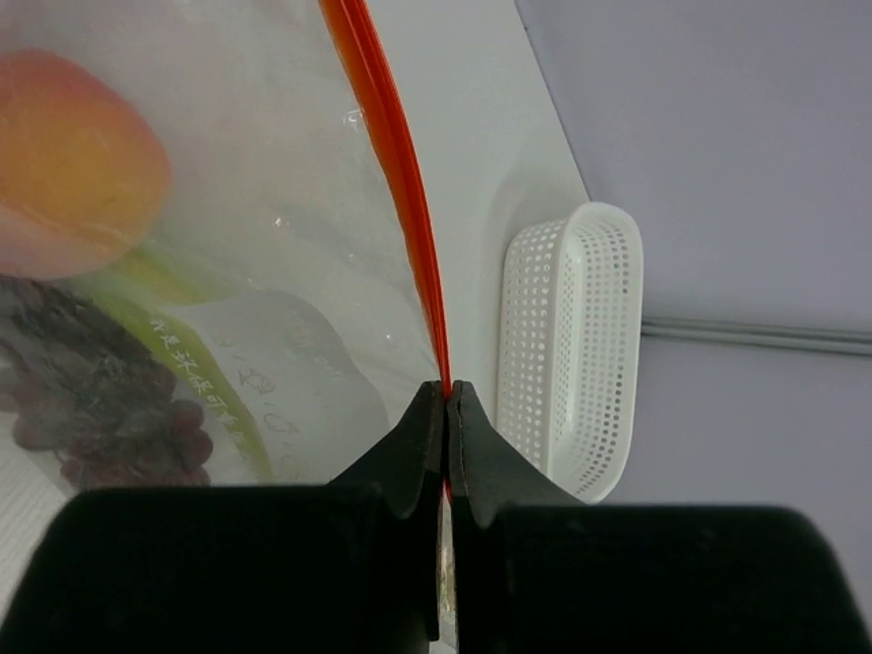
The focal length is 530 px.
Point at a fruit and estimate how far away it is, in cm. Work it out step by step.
Pixel: (86, 173)
Edges: (85, 72), (85, 271)
Size in pixels = 271 - 72 = 199 px
Physical size ≈ 10.4 cm
Distance from the camera = focal length * physical size / size in pixels = 530 * 10.4 / 199 = 27.7 cm
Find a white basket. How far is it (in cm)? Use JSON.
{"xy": [574, 271], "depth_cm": 72.5}
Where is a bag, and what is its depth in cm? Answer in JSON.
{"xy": [222, 316], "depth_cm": 35.0}
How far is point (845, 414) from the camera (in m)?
0.737
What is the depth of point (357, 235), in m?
0.431
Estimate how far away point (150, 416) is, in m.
0.316
